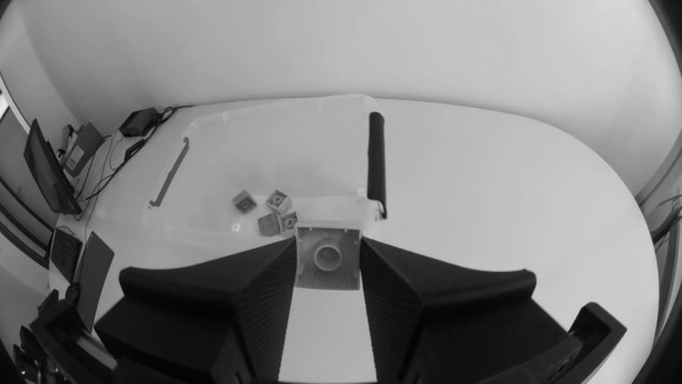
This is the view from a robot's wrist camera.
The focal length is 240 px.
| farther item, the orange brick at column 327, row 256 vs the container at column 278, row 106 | The container |
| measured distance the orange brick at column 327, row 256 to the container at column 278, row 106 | 9.6 inches |
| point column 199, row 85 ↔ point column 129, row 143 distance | 18.3 inches |
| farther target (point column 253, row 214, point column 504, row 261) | Point column 253, row 214 |
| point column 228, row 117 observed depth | 12.4 inches |
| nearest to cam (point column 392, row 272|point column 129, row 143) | Point column 392, row 272 |
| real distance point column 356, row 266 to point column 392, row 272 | 1.9 inches |
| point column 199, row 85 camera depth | 25.7 inches |
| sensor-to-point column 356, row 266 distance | 4.1 inches |
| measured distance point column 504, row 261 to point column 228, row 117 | 18.0 inches |
